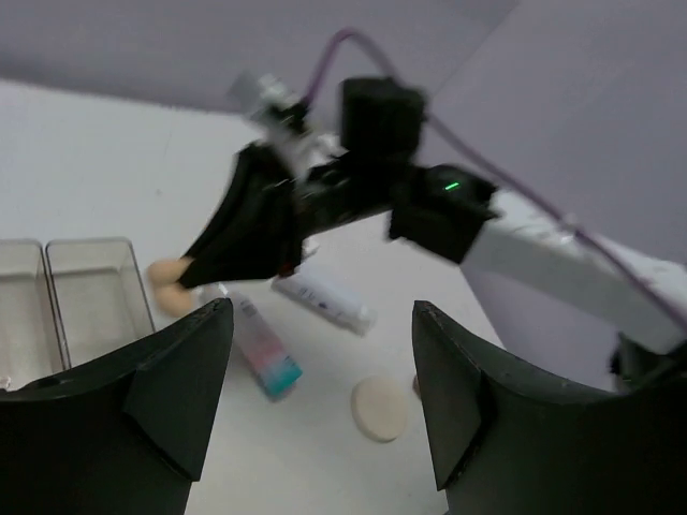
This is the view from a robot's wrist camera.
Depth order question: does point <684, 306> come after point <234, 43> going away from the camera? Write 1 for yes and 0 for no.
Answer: 0
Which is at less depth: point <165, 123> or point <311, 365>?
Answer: point <311, 365>
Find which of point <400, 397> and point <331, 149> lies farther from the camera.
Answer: point <400, 397>
